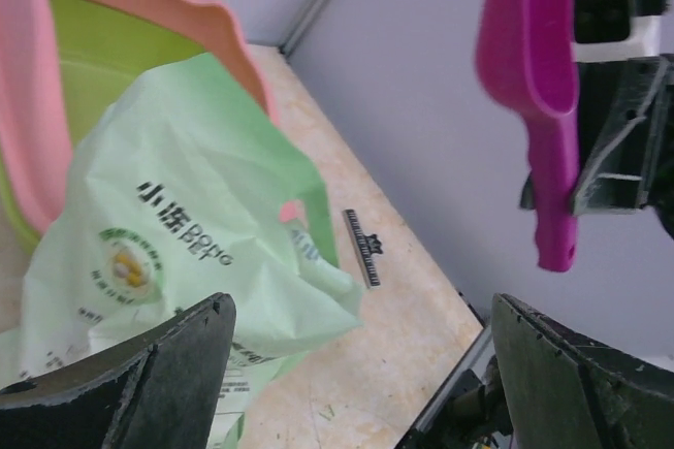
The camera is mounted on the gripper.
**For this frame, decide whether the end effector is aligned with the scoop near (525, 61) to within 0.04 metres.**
No

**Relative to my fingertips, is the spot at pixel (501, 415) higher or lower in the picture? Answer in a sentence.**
In the picture, the spot at pixel (501, 415) appears lower than the fingertips.

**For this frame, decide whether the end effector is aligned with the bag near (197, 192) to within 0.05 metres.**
No

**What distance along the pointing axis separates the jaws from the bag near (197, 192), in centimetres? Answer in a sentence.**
The forward distance from the fingertips along the tool axis to the bag near (197, 192) is 11.3 centimetres.

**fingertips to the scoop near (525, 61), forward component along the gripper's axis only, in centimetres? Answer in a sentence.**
The fingertips would come level with the scoop near (525, 61) after a forward move of 12.6 centimetres.

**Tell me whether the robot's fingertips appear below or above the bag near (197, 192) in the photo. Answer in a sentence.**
The robot's fingertips appear below the bag near (197, 192) in the photo.

